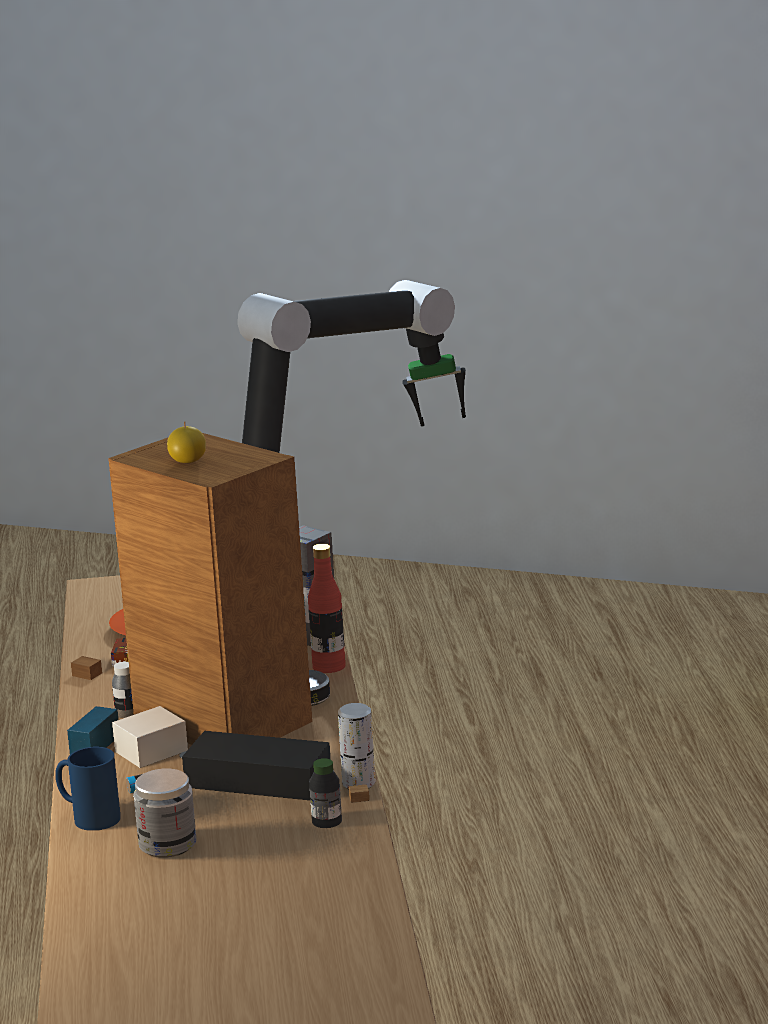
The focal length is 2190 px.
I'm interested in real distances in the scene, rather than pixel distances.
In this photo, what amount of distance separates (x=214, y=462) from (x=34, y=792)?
7.002ft

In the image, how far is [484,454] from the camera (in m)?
6.59

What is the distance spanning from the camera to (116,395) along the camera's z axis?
6985mm

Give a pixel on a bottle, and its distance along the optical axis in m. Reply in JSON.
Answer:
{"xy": [325, 795], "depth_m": 3.356}

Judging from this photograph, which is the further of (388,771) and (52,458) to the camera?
(52,458)

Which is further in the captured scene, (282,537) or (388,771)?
(388,771)

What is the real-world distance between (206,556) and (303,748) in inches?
13.60

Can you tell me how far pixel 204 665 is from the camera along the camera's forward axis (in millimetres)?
3587

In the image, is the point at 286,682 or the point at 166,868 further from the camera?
the point at 286,682

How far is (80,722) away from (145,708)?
0.13 metres

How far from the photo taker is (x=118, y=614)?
13.696ft

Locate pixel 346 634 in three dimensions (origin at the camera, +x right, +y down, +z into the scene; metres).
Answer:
(-0.108, 0.353, 6.295)

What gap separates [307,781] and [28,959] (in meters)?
1.52

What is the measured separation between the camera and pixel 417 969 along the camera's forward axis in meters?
2.98

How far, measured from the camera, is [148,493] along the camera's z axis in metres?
3.56

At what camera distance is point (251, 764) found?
11.395 feet

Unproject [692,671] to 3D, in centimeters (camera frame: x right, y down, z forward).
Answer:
(83.7, 43.3, 593.7)

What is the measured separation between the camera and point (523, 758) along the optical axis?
549.9 cm

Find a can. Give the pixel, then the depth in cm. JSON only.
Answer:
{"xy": [356, 745], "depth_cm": 345.4}
